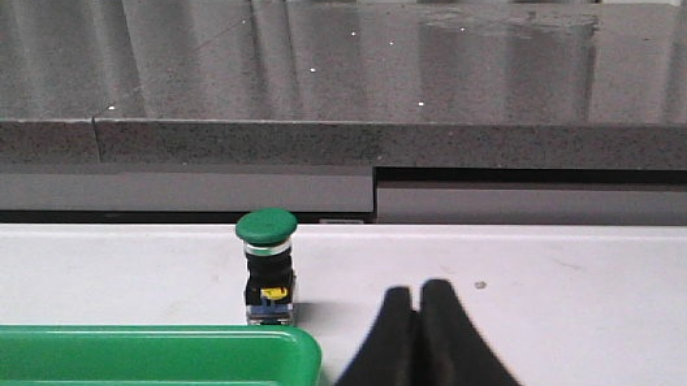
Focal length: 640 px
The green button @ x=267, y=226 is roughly 3.7 centimetres across.
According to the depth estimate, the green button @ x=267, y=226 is 40.2 centimetres from the camera.
